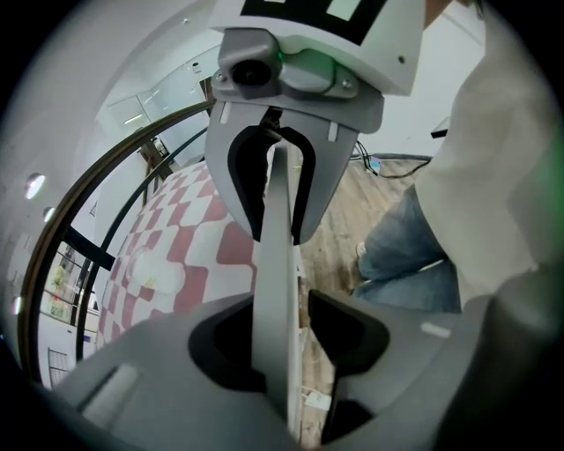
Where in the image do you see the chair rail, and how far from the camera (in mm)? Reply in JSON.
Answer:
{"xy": [275, 290], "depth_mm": 78}

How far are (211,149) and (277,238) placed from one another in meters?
0.080

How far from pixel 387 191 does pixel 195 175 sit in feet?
5.105

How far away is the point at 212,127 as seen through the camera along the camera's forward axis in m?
0.069

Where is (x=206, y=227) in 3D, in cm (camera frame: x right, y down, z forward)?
(-15.4, 0.6, 23.7)

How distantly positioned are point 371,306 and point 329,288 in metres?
0.821

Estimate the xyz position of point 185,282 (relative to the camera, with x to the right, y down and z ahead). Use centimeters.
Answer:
(-16.1, 9.3, 17.5)

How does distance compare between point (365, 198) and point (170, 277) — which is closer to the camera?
point (170, 277)

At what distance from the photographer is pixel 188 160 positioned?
2.823m

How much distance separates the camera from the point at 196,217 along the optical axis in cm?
26.4

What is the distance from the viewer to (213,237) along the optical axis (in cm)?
21.8

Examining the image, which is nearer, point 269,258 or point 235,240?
point 269,258

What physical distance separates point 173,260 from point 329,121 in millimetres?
308

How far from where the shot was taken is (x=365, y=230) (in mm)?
950

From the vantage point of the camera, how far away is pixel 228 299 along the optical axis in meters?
0.082

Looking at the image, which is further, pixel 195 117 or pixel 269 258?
pixel 195 117

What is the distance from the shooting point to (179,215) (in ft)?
0.935

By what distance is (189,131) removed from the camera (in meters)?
2.332
